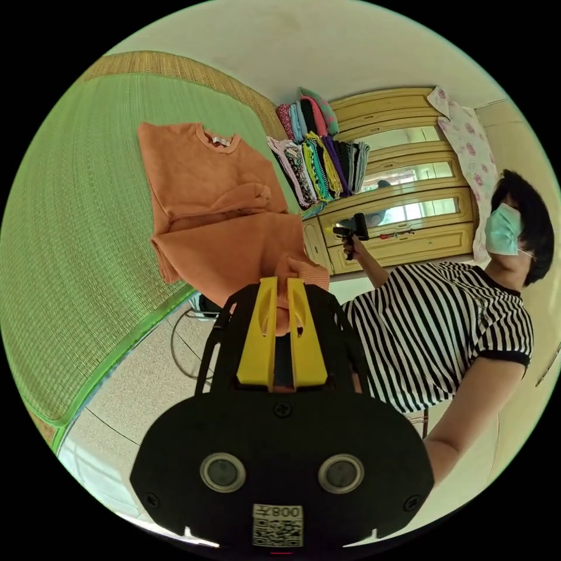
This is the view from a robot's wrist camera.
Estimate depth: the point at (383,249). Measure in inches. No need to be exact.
65 inches.
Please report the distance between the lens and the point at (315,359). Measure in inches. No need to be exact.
3 inches.
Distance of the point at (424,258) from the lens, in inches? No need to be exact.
58 inches.
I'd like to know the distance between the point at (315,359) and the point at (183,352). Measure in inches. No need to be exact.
45 inches.
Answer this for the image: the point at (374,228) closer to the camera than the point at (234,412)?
No.
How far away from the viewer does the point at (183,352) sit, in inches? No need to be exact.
35 inches.
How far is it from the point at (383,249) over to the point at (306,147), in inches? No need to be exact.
55 inches.
